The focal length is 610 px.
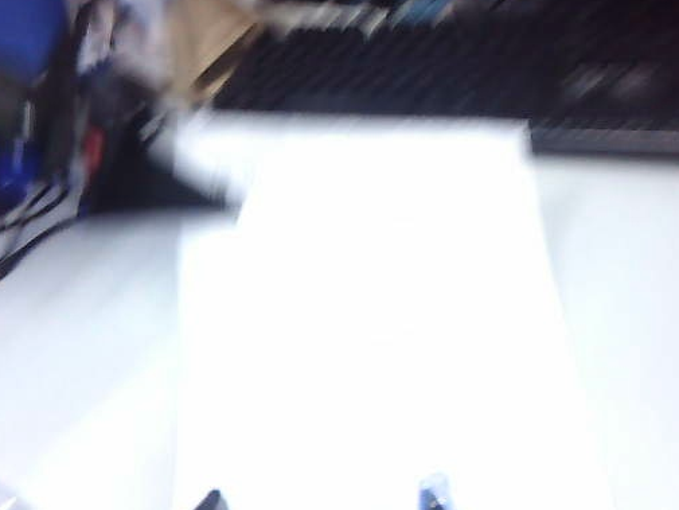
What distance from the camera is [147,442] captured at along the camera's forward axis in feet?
1.139

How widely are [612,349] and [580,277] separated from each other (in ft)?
0.167

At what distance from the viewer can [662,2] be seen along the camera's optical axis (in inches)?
17.12

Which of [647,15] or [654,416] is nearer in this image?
[654,416]

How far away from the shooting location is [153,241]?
18.39 inches

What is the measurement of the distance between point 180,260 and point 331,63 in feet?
0.672

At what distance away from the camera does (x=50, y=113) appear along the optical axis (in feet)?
0.917

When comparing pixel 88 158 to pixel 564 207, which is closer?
pixel 88 158

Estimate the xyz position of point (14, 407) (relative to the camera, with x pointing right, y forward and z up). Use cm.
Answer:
(-19.8, 38.9, -9.3)

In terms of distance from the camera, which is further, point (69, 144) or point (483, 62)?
point (483, 62)

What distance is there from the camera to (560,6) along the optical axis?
46.7 centimetres

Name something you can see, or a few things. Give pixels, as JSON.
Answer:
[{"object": "paper", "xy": [371, 315]}]

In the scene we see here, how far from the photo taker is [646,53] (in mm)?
411

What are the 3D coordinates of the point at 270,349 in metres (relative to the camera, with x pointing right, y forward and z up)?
(-0.039, 0.348, -0.053)

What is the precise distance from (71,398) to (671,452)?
332mm

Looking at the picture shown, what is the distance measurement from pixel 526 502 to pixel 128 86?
49.4cm

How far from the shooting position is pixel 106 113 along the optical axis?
11.68 inches

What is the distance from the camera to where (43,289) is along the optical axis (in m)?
0.459
